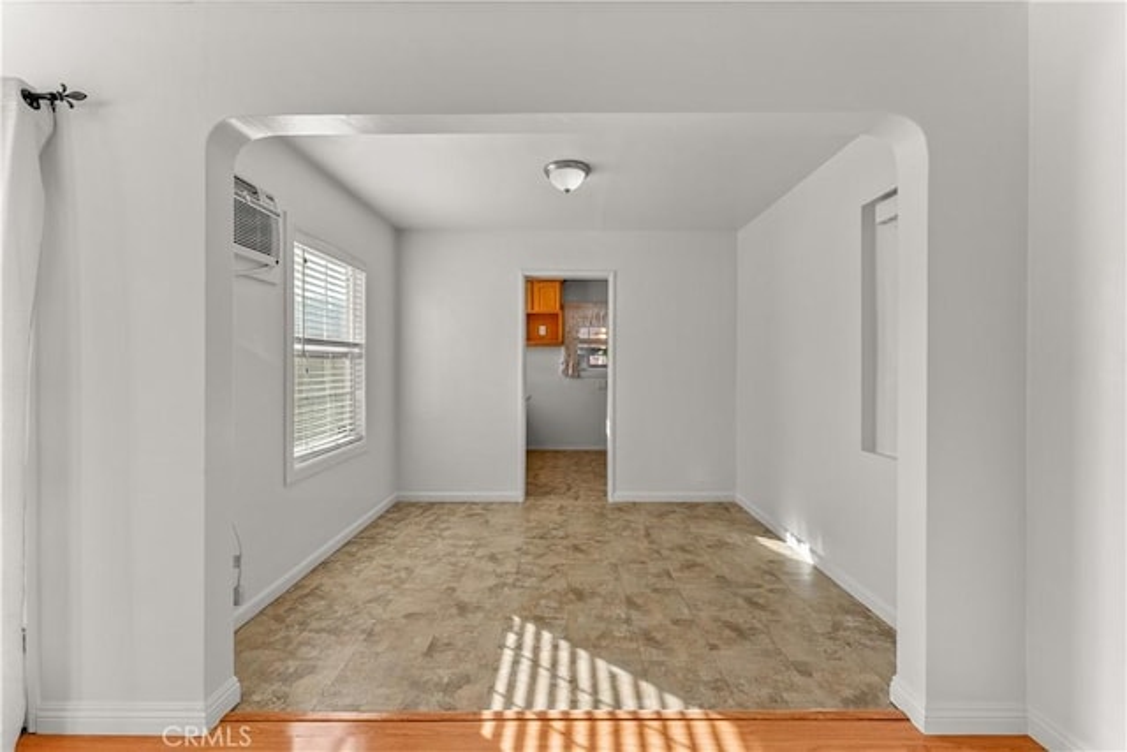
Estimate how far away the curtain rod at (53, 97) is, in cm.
208.8
